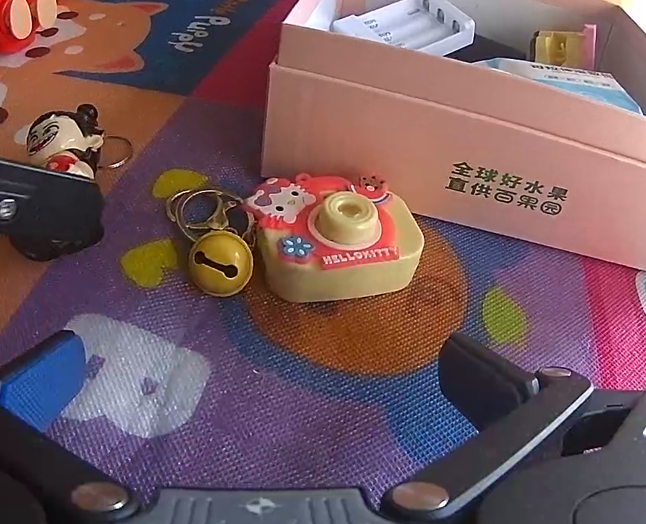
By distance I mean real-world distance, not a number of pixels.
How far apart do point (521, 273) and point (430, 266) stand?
0.039 m

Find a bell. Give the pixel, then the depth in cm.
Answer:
(221, 263), 17.0 cm

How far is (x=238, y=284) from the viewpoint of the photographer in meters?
0.174

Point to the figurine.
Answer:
(63, 147)

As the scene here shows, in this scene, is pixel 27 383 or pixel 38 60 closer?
pixel 27 383

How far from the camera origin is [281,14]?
36.5 centimetres

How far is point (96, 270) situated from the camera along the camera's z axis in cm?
17.6

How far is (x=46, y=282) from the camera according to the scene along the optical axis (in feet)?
0.555

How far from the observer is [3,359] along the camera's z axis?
0.145 m

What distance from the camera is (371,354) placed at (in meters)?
0.171

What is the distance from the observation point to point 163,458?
0.136 meters

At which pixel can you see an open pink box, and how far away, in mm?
[493, 169], 196 mm

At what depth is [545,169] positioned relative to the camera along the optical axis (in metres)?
0.191

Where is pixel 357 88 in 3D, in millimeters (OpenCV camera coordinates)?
(13, -61, 184)

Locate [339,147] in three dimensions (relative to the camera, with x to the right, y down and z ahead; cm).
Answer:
(0.6, -4.3, 20.3)

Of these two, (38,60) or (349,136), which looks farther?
(38,60)

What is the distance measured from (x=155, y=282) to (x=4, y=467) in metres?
0.119

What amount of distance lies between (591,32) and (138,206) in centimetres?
27.6

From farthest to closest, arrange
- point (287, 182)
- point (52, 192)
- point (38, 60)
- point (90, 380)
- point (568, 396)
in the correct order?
1. point (38, 60)
2. point (287, 182)
3. point (90, 380)
4. point (52, 192)
5. point (568, 396)

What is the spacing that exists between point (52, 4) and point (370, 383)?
27.9cm
